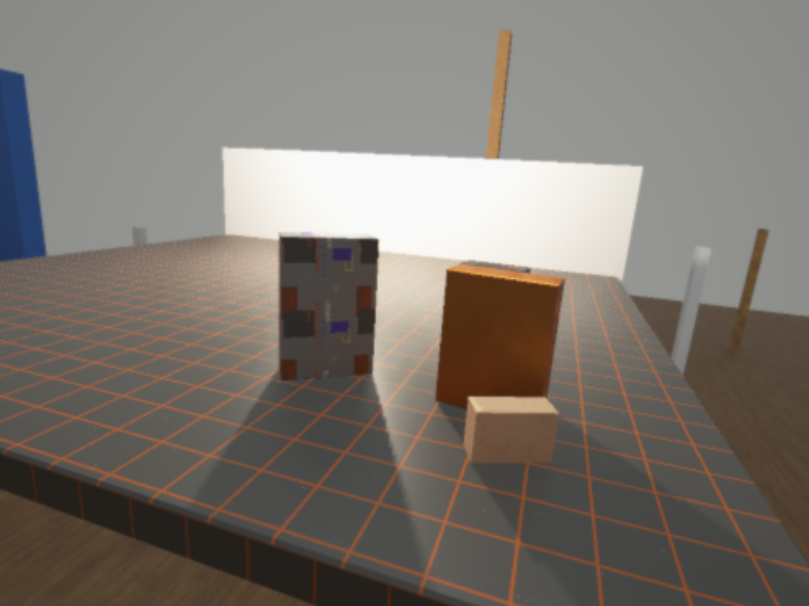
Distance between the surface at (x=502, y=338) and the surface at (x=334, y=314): 5.5 inches
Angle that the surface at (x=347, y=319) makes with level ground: 90°
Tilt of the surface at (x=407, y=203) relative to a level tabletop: 90°
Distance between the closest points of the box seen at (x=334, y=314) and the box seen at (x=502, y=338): 2.6 inches
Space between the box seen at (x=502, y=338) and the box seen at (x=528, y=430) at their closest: 0.9 inches
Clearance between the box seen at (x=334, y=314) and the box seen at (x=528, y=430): 5.0 inches
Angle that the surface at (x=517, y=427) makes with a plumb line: 0°
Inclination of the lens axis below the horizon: 14°
